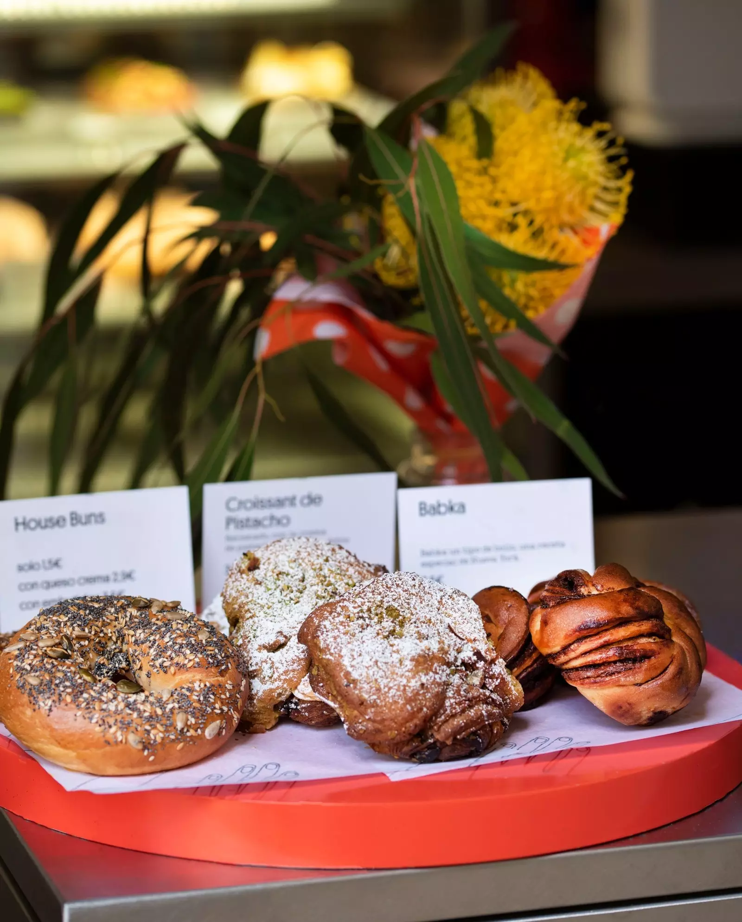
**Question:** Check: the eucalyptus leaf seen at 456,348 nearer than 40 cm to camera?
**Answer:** no

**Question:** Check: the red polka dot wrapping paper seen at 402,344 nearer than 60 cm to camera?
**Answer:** no

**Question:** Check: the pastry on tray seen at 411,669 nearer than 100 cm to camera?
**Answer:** yes

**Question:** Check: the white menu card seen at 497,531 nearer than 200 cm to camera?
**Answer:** yes

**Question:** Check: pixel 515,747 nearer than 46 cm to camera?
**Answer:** no

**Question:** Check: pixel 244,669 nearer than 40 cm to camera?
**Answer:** no

